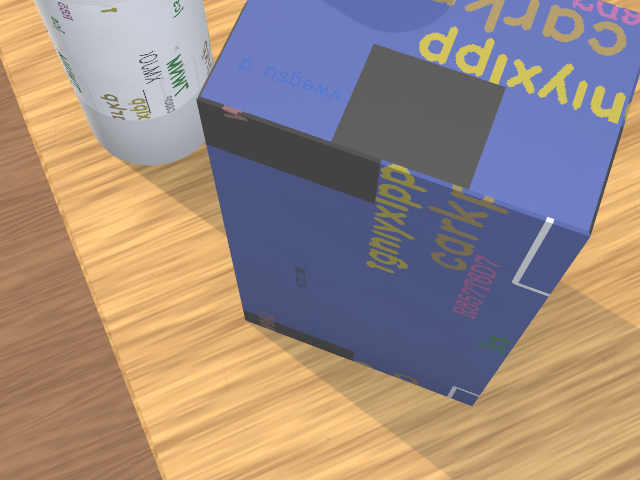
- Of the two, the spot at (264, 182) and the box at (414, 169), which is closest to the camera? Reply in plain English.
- Should be the box at (414, 169).
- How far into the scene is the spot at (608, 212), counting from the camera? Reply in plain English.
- About 16.2 inches.
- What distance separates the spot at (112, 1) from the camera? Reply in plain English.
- Depth: 12.3 inches.
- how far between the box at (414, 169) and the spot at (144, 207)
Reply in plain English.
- My estimate is 8.4 inches.
